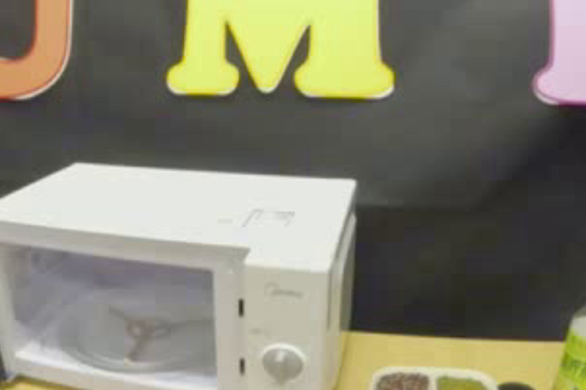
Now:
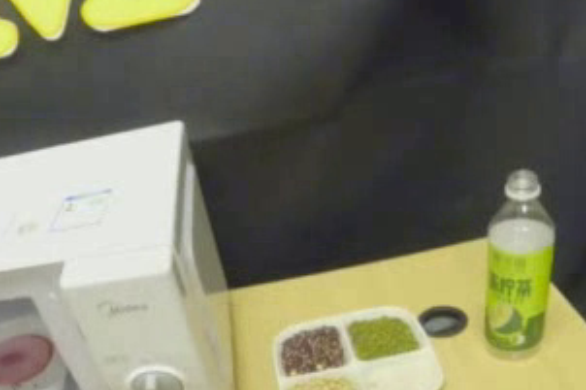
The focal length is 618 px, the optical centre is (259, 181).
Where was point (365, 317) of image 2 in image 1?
[454, 374]
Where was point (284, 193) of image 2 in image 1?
[418, 267]
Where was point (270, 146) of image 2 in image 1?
[418, 224]
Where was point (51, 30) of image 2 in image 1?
[266, 83]
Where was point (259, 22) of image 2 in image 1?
[435, 118]
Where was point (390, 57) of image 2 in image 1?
[537, 173]
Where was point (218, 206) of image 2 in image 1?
[362, 264]
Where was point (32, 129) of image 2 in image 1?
[229, 156]
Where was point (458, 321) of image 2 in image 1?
out of view
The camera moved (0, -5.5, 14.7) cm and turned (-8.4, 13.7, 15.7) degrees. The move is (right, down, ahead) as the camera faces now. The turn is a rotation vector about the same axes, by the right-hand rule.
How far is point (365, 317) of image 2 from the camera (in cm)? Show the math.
In image 1: (454, 374)
Lens distortion: too large to triangulate
Depth by eye ~ 67.8 cm
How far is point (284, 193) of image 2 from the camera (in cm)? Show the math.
In image 1: (418, 267)
Lens distortion: too large to triangulate
Depth by eye ~ 87.5 cm
